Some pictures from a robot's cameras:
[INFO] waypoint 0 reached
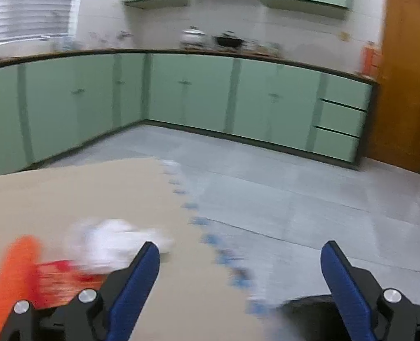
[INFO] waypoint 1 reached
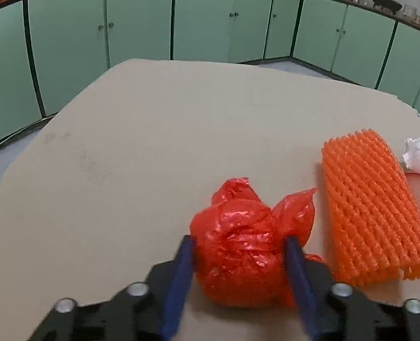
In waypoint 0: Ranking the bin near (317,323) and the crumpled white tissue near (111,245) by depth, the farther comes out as the bin.
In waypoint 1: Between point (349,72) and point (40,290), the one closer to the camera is point (40,290).
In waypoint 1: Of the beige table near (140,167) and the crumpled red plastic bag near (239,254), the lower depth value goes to the crumpled red plastic bag.
